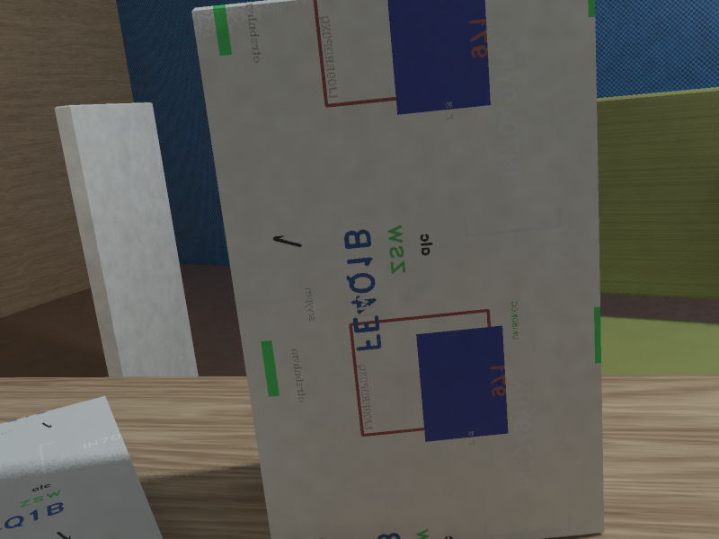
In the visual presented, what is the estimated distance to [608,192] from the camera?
3.829 ft

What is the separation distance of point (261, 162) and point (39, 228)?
12.847ft

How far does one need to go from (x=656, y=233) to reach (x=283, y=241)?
3.613 ft

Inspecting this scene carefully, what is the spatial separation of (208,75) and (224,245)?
4069 millimetres

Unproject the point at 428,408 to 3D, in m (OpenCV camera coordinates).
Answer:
(0.020, 0.040, 0.191)

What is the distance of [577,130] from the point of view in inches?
6.85

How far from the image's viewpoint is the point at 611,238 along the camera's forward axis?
118.4cm

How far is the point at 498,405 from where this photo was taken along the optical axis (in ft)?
0.63

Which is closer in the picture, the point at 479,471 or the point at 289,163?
the point at 289,163

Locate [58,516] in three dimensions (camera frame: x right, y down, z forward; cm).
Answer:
(-10.0, 8.2, 22.3)

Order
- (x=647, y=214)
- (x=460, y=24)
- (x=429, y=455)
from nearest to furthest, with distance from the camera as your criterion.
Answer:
(x=460, y=24) → (x=429, y=455) → (x=647, y=214)

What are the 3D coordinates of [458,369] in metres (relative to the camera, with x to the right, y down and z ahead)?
(0.028, 0.028, 0.189)

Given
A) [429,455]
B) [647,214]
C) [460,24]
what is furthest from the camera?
[647,214]

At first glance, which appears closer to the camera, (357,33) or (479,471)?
(357,33)

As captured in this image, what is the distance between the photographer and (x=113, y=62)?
4079 millimetres

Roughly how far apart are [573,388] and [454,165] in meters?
0.07

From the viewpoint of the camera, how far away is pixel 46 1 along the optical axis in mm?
3677

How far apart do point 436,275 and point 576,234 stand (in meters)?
0.04

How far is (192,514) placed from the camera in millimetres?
235

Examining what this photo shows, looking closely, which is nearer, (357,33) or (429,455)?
(357,33)

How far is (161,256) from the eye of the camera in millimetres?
2137

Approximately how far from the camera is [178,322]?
2.22 meters

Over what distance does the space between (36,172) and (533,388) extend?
3.95 metres
